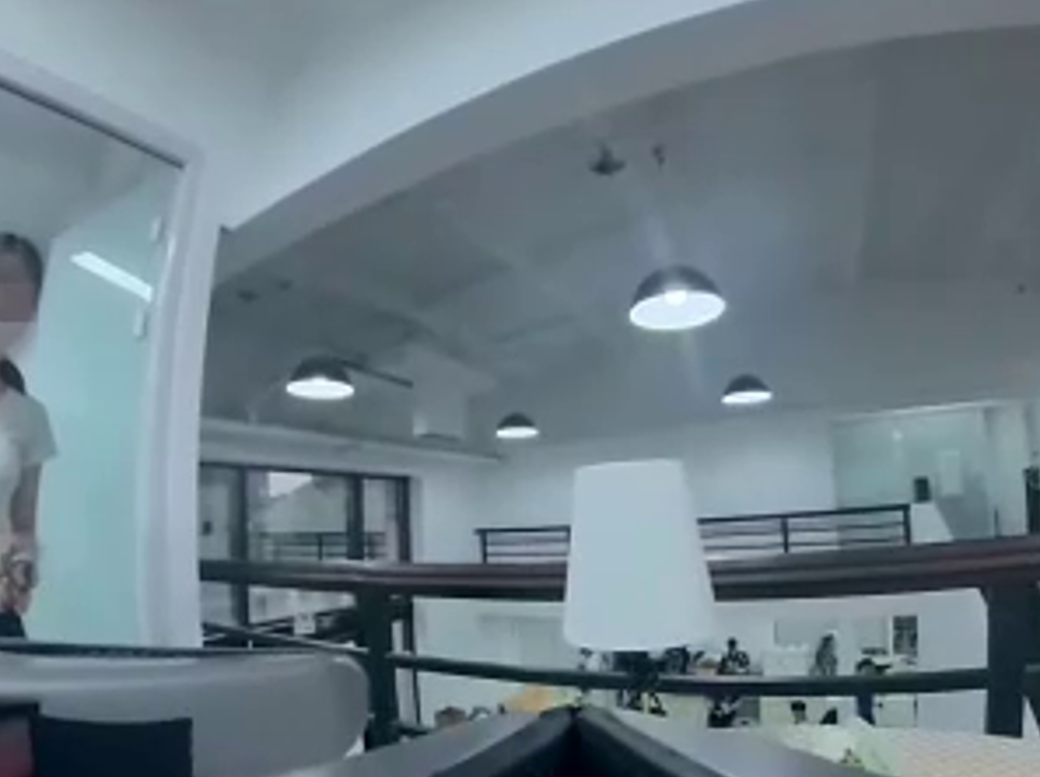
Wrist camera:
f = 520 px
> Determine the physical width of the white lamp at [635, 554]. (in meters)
About 0.128 meters across.
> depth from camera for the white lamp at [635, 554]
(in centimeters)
Roughly 46.6 centimeters.
